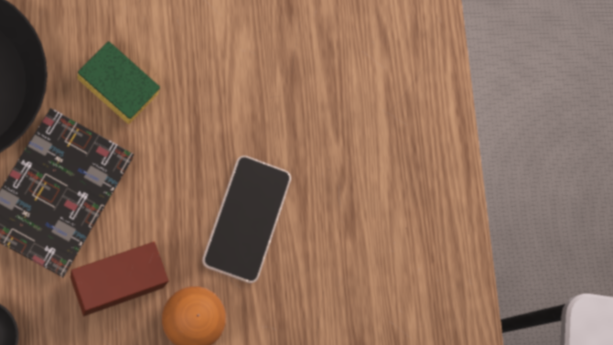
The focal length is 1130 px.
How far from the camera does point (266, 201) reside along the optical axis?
1.481 m

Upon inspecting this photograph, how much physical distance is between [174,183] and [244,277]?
0.153m

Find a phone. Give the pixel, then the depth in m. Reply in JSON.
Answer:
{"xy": [246, 220], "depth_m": 1.470}

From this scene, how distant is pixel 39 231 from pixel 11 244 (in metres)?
0.037

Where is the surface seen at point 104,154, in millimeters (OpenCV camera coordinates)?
(-256, -23, 1434)

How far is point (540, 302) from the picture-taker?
2.463 metres

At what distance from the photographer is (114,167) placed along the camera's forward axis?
4.701ft

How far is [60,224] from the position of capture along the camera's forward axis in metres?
1.403

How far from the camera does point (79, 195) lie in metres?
1.415

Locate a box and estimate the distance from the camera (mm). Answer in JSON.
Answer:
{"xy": [118, 278], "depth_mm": 1353}

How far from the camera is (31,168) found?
4.624ft

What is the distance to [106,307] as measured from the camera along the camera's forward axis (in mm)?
1393

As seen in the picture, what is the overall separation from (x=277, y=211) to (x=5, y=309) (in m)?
0.365

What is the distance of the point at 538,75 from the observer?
2.581m

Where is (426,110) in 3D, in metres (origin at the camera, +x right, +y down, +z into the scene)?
(0.166, -0.086, 1.568)
